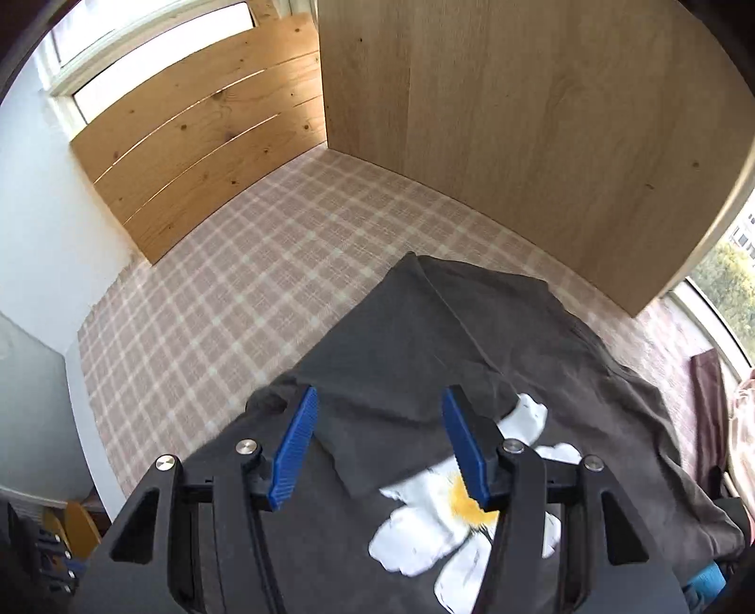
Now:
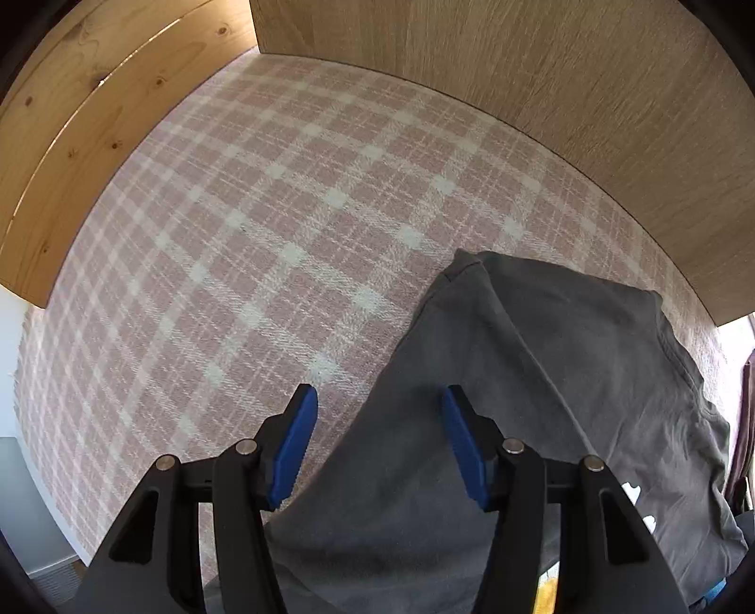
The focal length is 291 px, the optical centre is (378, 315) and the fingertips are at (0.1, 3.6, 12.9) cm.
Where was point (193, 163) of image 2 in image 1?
[287, 206]
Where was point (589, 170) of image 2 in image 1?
[503, 220]
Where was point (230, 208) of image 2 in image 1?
[308, 230]
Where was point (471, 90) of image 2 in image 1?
[437, 181]
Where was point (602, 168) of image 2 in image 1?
[509, 216]
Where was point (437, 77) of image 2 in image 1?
[420, 174]
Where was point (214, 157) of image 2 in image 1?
[301, 206]
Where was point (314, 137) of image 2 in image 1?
[353, 203]
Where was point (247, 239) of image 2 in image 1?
[316, 245]
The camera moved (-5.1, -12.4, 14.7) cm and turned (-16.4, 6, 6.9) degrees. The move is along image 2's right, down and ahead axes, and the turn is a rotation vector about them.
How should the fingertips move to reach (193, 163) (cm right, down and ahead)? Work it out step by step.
In image 1: (287, 206)
Lens distortion: too large to triangulate
Estimated depth ≈ 17.2 cm
Right of the camera ≈ -14.7 cm
Down from the camera ≈ -12.0 cm
Offset = (right, down, depth) - fingertips = (-14.7, -12.0, 17.2) - (0.1, 3.6, 12.9) = (-14.8, -15.6, 4.3) cm
Is that point where the fingertips would close? no
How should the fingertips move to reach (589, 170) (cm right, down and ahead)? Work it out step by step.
In image 1: (503, 220)
Lens distortion: too large to triangulate
Estimated depth ≈ 15.0 cm
Right of the camera ≈ 15.4 cm
Down from the camera ≈ -10.5 cm
Offset = (right, down, depth) - fingertips = (15.4, -10.5, 15.0) - (0.1, 3.6, 12.9) = (15.3, -14.1, 2.1) cm
Is that point where the fingertips would close? no
